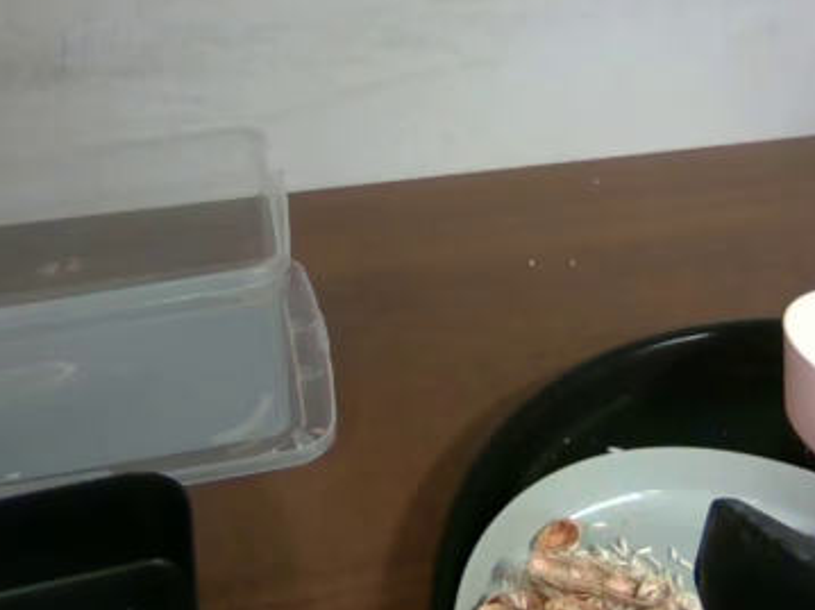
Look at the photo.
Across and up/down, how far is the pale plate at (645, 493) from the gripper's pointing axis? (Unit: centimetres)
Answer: right: 12.2; down: 13.7
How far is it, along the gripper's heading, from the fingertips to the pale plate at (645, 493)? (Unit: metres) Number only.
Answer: 0.161
